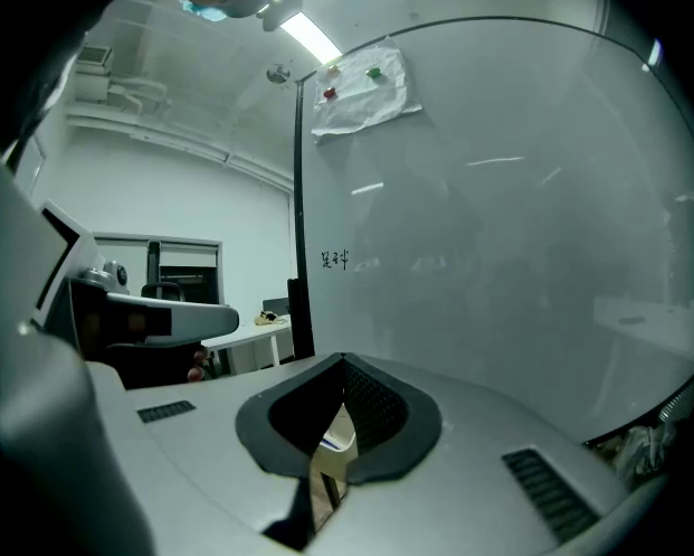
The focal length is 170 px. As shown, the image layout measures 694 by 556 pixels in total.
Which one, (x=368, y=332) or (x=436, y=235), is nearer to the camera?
(x=436, y=235)

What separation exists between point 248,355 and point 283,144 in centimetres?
314.6

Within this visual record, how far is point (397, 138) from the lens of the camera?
19.8cm

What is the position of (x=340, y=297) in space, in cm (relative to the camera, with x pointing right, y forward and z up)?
(-1.0, 25.1, -2.8)

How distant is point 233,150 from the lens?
1.498 m

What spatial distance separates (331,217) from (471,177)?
7.87 inches

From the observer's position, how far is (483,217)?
157 mm

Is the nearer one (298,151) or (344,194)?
(344,194)

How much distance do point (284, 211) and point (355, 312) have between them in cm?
269.7

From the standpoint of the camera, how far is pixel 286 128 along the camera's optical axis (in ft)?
6.290

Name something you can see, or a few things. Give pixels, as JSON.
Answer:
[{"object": "box", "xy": [335, 440]}]

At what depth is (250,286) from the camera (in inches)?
79.00

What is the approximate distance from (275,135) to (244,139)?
476mm

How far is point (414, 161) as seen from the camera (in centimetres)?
19.0

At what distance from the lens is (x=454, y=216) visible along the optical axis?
0.567ft

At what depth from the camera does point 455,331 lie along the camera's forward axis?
0.176 meters

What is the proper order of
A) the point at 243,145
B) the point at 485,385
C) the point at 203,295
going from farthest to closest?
1. the point at 243,145
2. the point at 203,295
3. the point at 485,385

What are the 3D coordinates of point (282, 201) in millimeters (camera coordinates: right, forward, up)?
(-1028, 2456, 1208)
